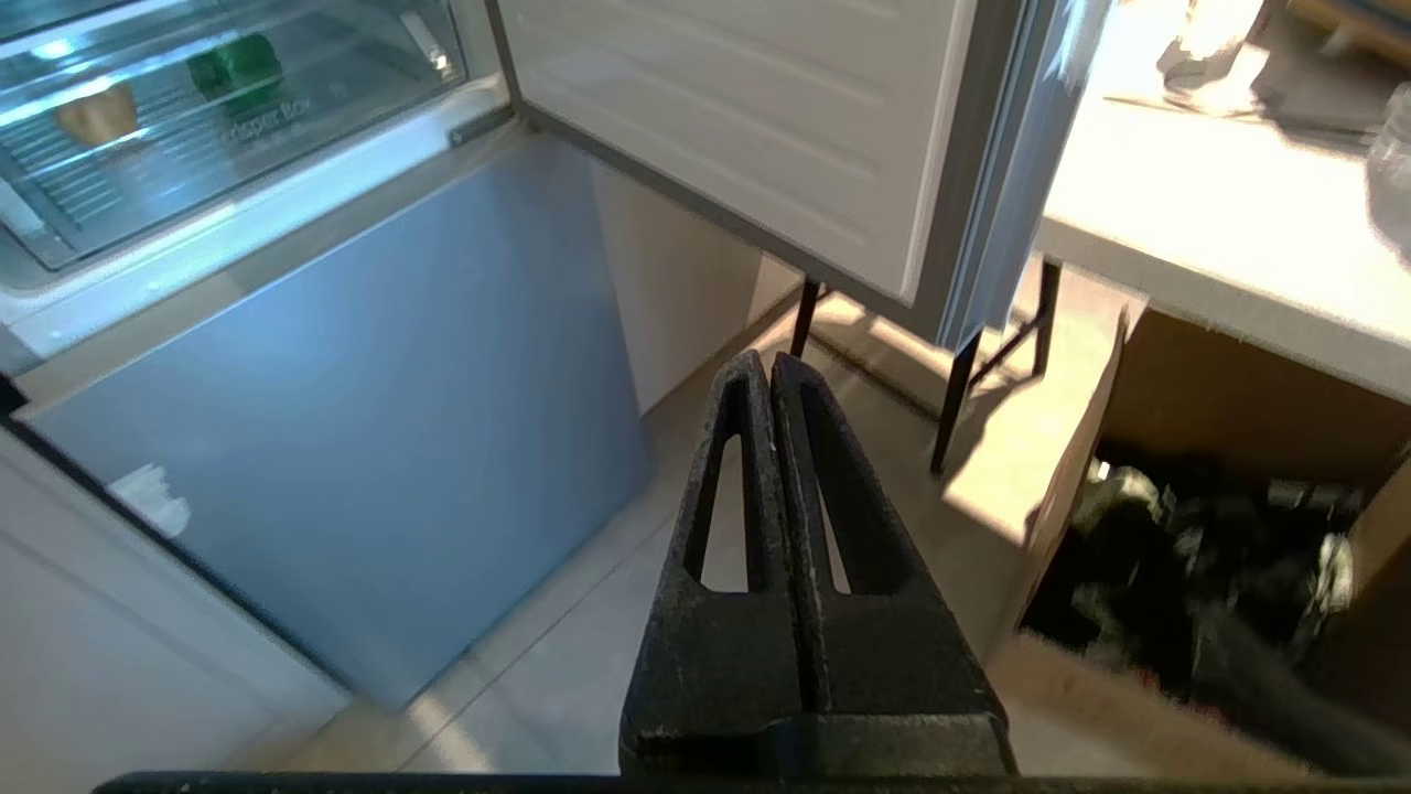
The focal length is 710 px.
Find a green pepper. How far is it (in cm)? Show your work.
Location: (237, 67)
Edges: (201, 92), (278, 61)
Size in pixels = sqrt((278 - 201)**2 + (92 - 61)**2) = 83 px
Actual size ~ 7.3 cm
Depth = focal length * actual size / size in pixels = 710 * 7.3 / 83 = 62.4 cm
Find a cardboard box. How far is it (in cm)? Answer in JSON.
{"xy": [1203, 395], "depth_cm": 113.3}
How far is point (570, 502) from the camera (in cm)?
123.2
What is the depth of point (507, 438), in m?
1.027
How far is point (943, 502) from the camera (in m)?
1.358
